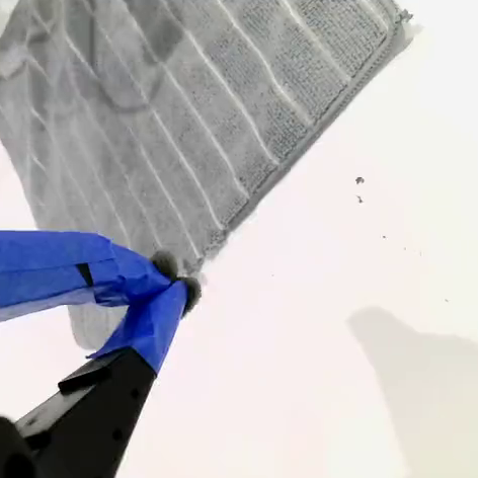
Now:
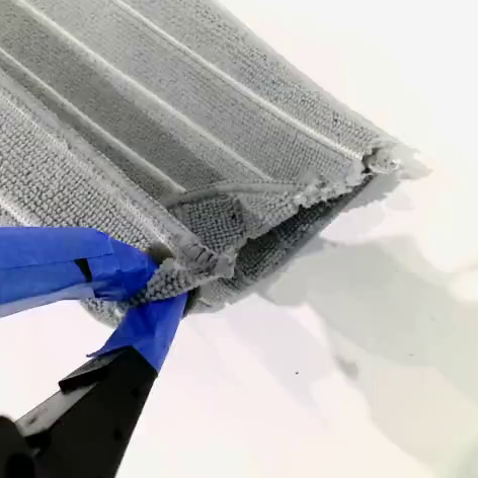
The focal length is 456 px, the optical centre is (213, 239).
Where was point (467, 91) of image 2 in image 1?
[256, 281]
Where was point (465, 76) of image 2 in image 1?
[256, 272]
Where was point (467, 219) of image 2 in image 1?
[247, 356]
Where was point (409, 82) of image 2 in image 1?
[233, 263]
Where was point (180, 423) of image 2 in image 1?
hidden
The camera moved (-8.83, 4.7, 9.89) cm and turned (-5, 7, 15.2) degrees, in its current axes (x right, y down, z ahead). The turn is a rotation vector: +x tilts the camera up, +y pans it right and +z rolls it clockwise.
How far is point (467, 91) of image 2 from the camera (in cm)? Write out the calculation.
Same point in image 1: (256, 281)
Lens distortion: small
Corrected for the turn = (256, 281) rotated by (5, -7, -15.2) degrees = (205, 236)
Shift in x = 205 - 467 = -262 px
Pixels from centre = 205 - 213 = -8 px
Depth = (focal length * move right - pixels from centre * move ahead) / shift = (456 * (-8.83) - (-8) * 9.89) / (-262) = (-4026.48 - (-79.12)) / (-262) = -3947.36 / (-262) = 15.1 cm
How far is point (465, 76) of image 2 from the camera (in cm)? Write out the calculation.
Same point in image 1: (256, 272)
Lens distortion: small
Corrected for the turn = (256, 272) rotated by (5, -7, -15.2) degrees = (203, 227)
Shift in x = 203 - 465 = -262 px
Pixels from centre = 203 - 213 = -10 px
Depth = (focal length * move right - pixels from centre * move ahead) / shift = (456 * (-8.83) - (-10) * 9.89) / (-262) = (-4026.48 - (-98.9)) / (-262) = -3927.58 / (-262) = 15.0 cm
